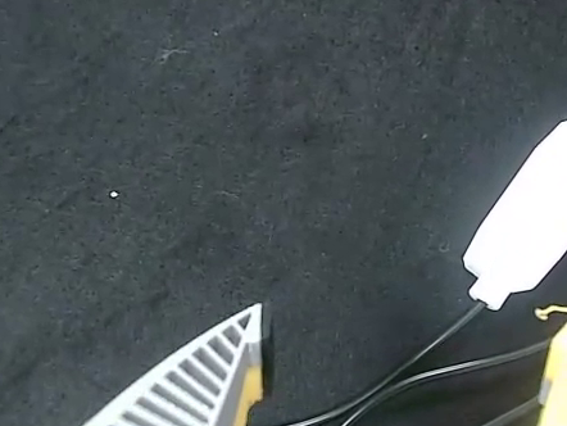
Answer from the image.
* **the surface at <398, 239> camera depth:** 7.5 in
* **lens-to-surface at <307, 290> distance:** 7.4 in
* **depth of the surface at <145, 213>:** 7.7 in
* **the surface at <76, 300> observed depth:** 7.5 in
